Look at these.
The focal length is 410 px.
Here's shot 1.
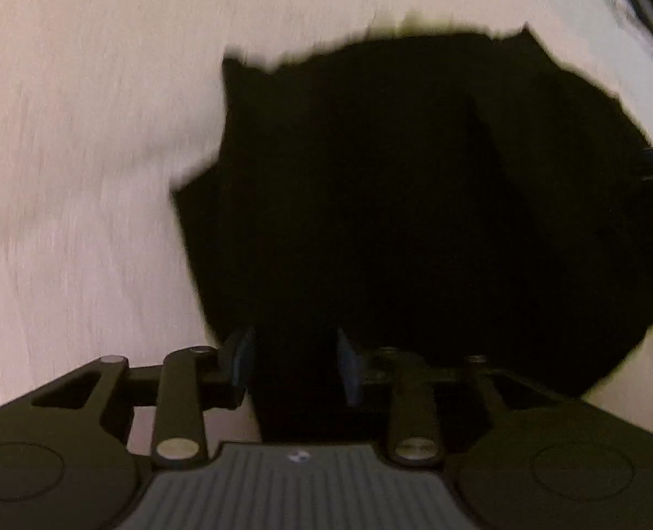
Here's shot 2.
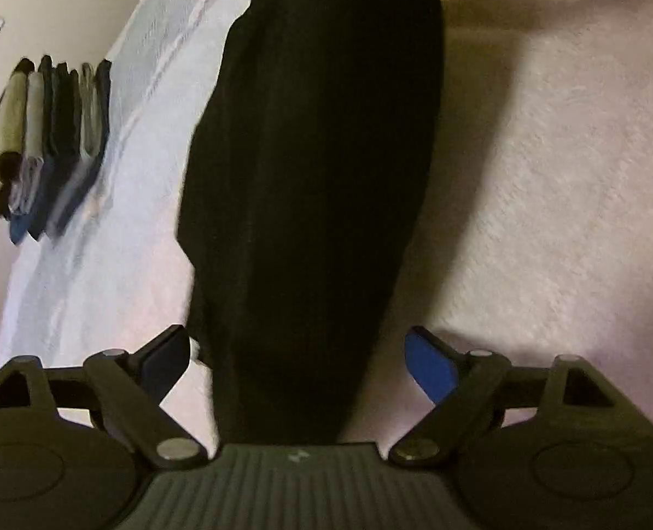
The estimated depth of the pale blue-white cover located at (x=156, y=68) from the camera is 46 cm.
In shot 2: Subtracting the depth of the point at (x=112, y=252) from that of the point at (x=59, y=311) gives 10 cm.
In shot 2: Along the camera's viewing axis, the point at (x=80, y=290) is 44 cm out.
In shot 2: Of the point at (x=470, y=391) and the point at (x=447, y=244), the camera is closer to the point at (x=470, y=391).
